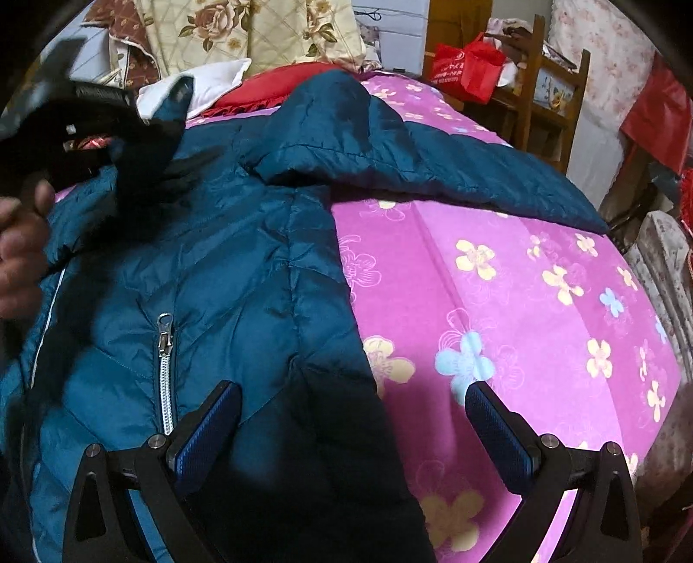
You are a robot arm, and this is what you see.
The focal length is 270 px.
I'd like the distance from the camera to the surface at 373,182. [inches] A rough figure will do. ~8 inches
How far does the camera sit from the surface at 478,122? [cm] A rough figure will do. ~83 centimeters
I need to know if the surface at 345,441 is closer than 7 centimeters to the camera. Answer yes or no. no
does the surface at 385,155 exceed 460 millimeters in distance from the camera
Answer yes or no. no
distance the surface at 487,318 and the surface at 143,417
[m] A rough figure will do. ~0.21 meters
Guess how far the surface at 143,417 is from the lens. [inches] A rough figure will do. ~4 inches
